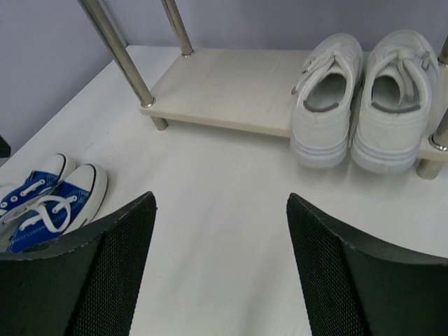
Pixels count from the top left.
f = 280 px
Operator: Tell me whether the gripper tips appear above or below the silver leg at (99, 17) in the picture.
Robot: below
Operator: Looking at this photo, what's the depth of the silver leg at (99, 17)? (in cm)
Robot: 39.1 centimeters
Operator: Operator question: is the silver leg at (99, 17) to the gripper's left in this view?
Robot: yes
